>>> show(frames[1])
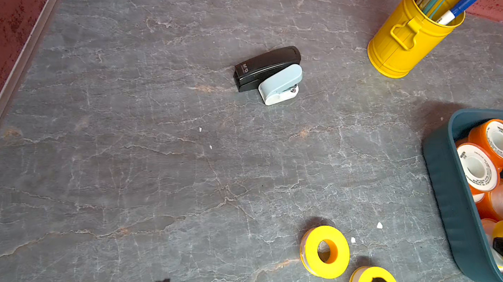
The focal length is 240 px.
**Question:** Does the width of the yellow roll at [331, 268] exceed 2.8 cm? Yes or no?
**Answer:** Yes

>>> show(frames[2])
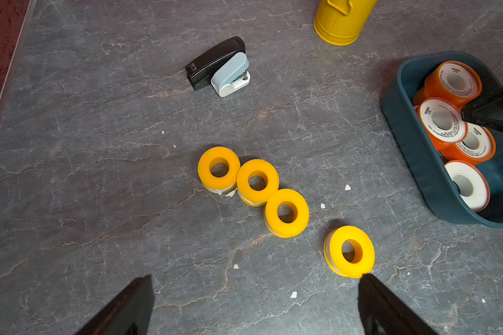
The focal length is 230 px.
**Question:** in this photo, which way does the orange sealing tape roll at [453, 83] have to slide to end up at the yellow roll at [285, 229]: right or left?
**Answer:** Left

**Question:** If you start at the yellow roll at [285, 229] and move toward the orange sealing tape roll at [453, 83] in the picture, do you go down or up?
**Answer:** Up

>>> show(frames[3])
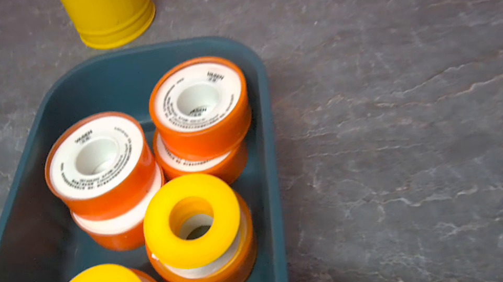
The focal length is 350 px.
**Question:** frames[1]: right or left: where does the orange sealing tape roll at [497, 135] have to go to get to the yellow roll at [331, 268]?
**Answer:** Left

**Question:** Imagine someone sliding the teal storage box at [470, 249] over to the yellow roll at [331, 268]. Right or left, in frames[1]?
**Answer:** Left

